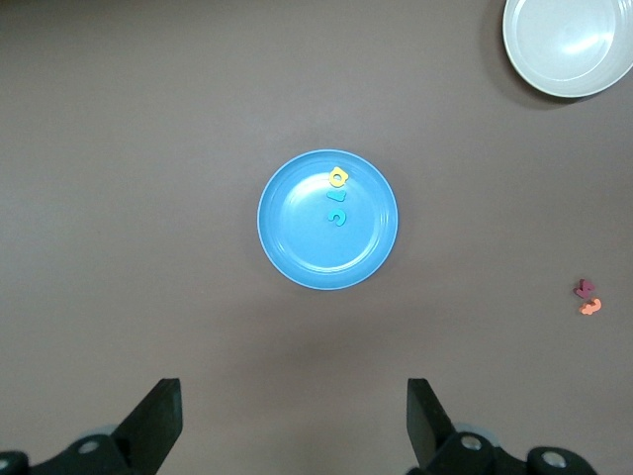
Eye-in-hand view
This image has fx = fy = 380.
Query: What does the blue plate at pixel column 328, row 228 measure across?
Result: Somewhere near 195 mm.
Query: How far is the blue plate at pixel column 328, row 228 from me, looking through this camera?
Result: About 557 mm from the camera.
